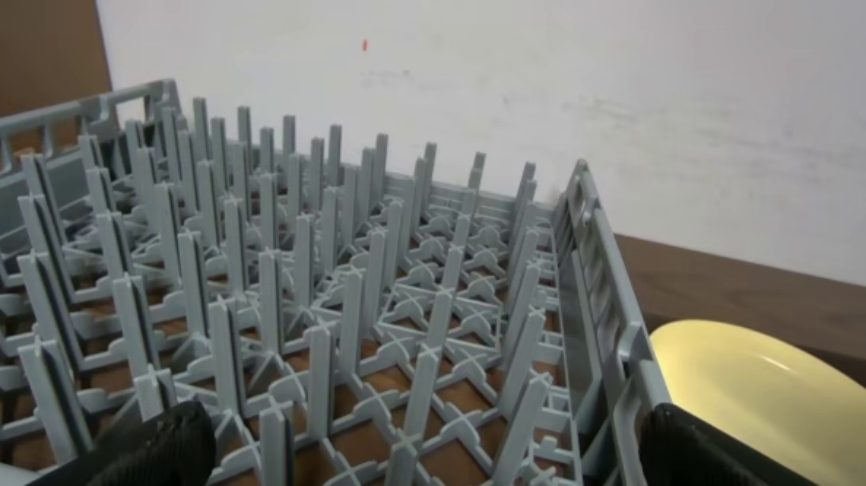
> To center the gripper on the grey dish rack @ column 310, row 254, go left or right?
left
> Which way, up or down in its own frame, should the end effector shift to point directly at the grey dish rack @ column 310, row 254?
down
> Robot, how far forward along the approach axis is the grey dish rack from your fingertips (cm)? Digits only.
24.4
